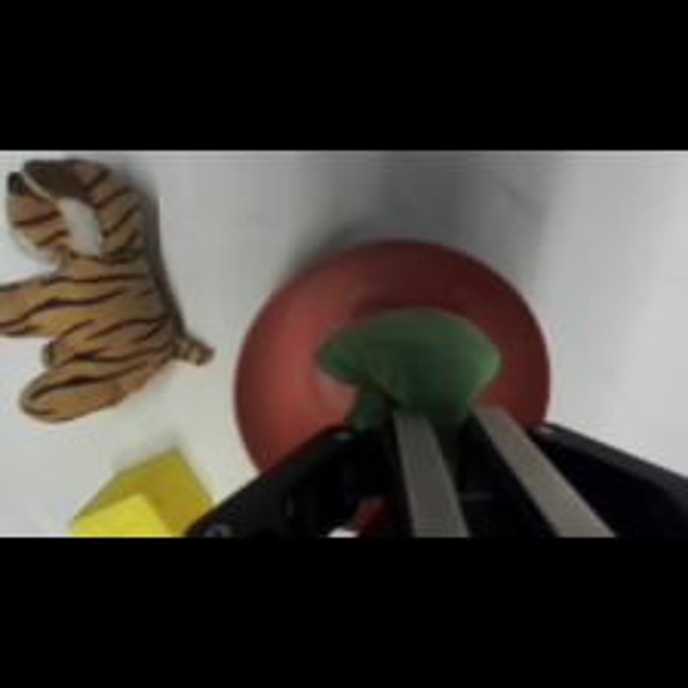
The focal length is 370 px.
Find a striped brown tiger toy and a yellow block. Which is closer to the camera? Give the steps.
Striped brown tiger toy: at (102, 311), depth ≈ 19.3 cm
Yellow block: at (155, 499), depth ≈ 23.3 cm
Depths: 19.3 < 23.3
Answer: striped brown tiger toy
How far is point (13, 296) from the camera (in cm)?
18.4
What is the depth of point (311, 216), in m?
0.231
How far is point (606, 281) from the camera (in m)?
0.244
